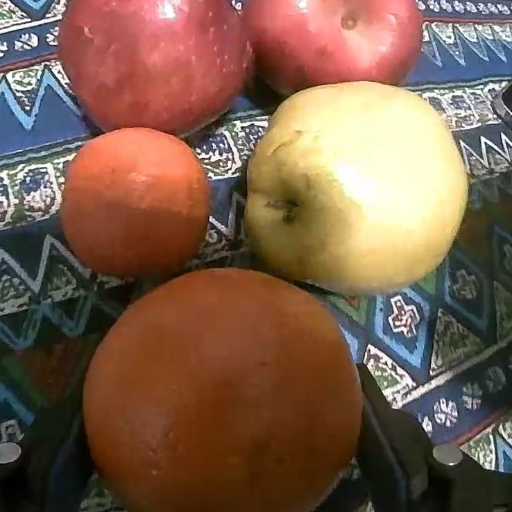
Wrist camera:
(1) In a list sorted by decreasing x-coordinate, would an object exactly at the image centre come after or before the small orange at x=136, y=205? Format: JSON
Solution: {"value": "before"}
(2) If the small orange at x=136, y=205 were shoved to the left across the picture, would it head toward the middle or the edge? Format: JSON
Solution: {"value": "the edge"}
